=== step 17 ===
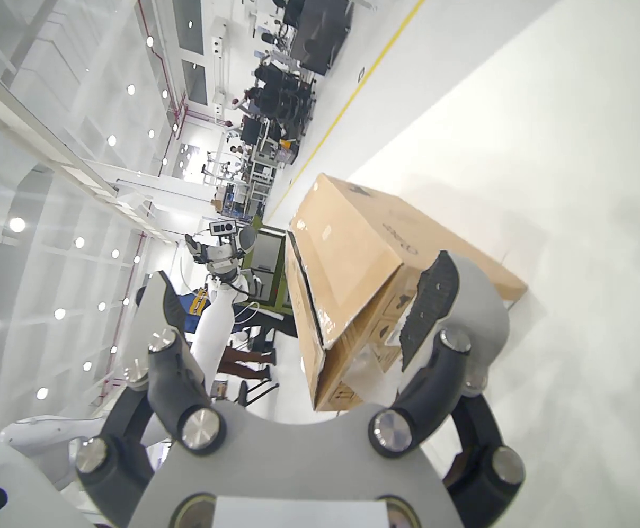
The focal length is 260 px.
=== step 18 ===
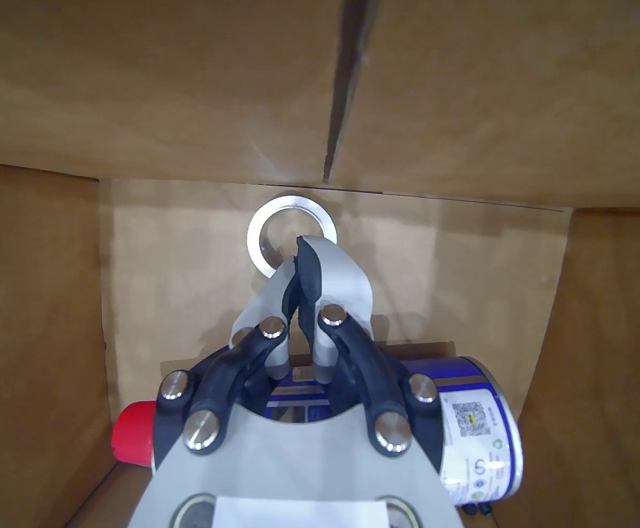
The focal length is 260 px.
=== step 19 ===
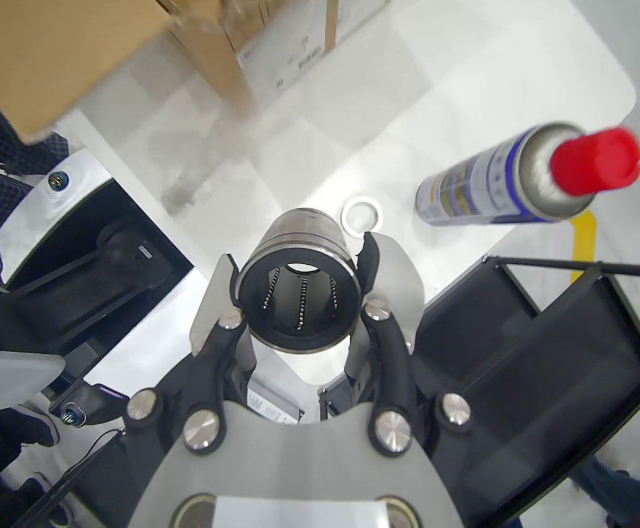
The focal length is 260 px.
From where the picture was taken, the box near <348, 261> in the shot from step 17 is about 0.292 m away.
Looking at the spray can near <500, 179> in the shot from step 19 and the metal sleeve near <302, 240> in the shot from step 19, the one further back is the spray can.
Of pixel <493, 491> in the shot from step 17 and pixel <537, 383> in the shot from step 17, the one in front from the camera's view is pixel <493, 491> in the shot from step 17.
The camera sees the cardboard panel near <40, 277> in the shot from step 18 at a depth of 0.117 m.
